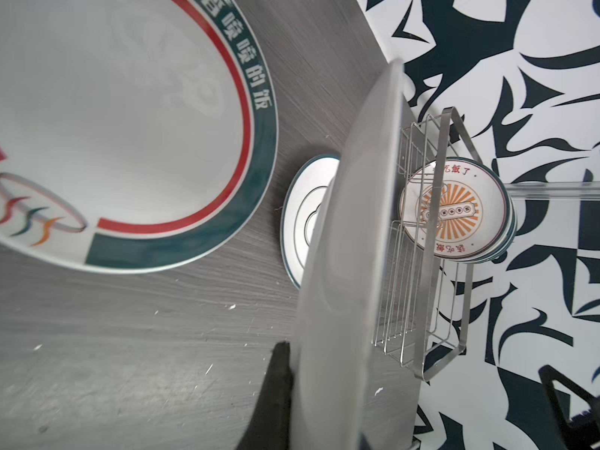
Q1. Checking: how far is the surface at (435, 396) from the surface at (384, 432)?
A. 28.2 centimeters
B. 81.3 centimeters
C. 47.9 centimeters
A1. A

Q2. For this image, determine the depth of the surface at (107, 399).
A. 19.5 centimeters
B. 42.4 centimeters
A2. A

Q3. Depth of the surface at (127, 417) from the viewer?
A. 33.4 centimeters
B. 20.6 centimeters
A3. B

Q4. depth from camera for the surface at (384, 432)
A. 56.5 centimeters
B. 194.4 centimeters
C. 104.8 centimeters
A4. A

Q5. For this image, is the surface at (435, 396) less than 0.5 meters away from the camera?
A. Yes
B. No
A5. B

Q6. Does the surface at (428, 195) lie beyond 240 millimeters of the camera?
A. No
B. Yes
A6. B

